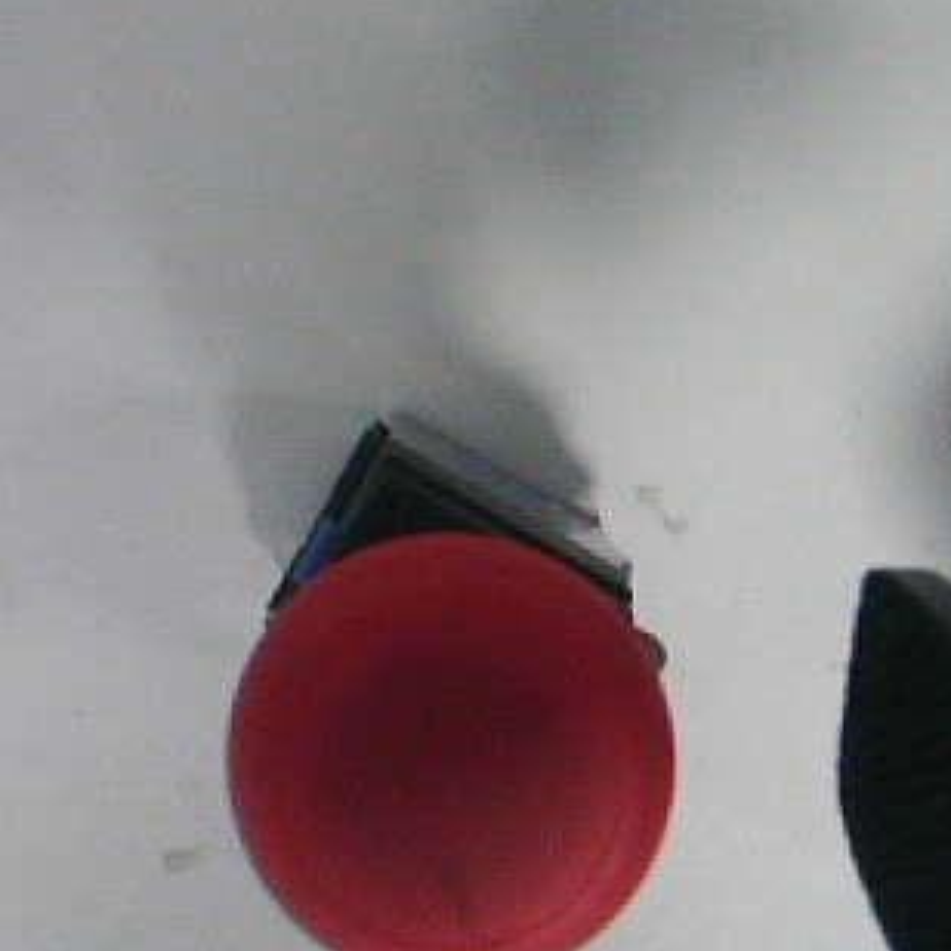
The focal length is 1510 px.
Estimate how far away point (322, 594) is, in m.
0.133
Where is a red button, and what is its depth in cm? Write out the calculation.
Position in the image: (452, 739)
Opposite edges: (230, 759), (671, 759)
Apparent size = 671 − 230 = 441 px
Actual size ≈ 3.9 cm
Depth = focal length × actual size / apparent size = 1510 × 3.9 / 441 = 13.4 cm
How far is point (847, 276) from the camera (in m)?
0.201
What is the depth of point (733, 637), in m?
0.204
